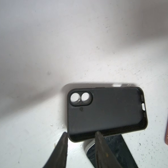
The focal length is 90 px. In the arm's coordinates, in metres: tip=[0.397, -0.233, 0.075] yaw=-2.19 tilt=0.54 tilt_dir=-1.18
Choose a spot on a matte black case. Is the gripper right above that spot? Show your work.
Matte black case: at (106, 112)
Spot straight below the gripper: (69, 117)
Gap right in the image ≈ 0.065 m
Gap up in the image ≈ 0.000 m
Image right, in the arm's axes = (cos(yaw), sin(yaw)) = (cos(-2.19), sin(-2.19)) = (-0.580, -0.814)
Image up, in the arm's axes = (-sin(yaw), cos(yaw)) = (0.814, -0.580)
Move = gap right × image right + gap up × image up = 0.065 × (-0.580, -0.814) + 0.000 × (0.814, -0.580) = (-0.038, -0.053) m
New position = tip + move = (0.397, -0.233) + (-0.038, -0.053) = (0.359, -0.286) m
Distance to move = √((-0.038)² + (-0.053)²) = 0.065 m
Lined up (within 0.02 m)? 0.065 ≥ 0.02, so no
